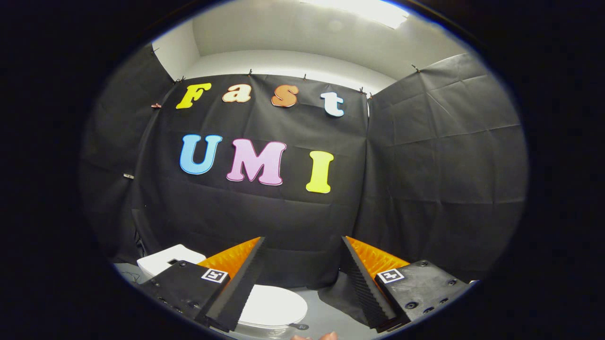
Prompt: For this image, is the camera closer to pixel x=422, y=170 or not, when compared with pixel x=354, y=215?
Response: yes

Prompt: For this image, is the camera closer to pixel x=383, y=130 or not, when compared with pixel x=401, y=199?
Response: no

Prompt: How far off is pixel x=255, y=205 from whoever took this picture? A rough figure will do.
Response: about 0.89 m

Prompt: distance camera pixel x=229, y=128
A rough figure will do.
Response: about 0.92 m

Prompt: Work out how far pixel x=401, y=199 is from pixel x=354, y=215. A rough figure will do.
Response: about 0.37 m

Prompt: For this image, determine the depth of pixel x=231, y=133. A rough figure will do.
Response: about 0.92 m

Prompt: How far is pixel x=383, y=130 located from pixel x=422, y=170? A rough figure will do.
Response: about 0.47 m

